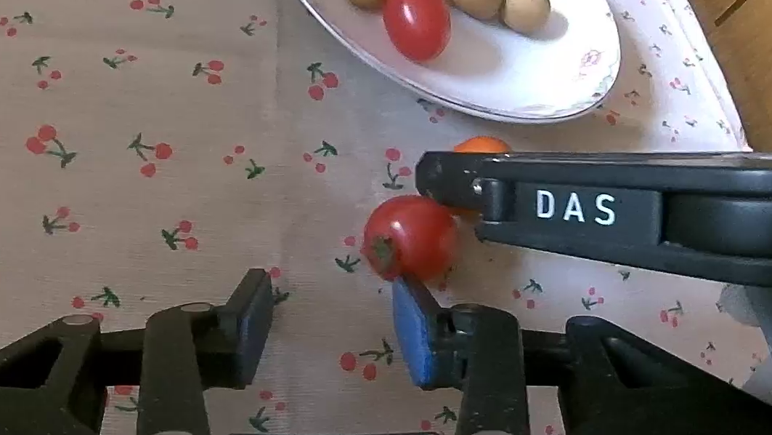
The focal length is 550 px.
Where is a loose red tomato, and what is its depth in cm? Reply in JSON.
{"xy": [411, 238], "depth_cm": 17.3}
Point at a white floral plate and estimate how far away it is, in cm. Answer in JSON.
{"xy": [527, 82], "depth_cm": 25.3}
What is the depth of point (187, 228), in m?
0.178
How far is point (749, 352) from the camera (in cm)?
22.6
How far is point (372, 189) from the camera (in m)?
0.208
